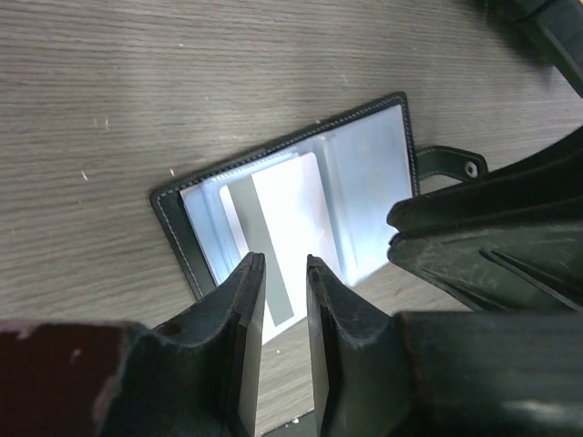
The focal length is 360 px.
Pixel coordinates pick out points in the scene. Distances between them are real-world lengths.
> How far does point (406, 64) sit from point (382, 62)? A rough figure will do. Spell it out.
two centimetres
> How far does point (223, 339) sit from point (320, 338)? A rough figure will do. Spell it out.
three centimetres
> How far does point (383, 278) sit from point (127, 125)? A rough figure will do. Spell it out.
nineteen centimetres
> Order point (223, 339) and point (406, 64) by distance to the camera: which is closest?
point (223, 339)
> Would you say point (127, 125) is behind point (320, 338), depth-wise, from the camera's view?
yes
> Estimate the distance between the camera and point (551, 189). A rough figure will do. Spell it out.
fifteen centimetres
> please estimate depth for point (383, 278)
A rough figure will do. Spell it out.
twenty-five centimetres
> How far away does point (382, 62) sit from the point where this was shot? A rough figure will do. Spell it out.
twenty centimetres
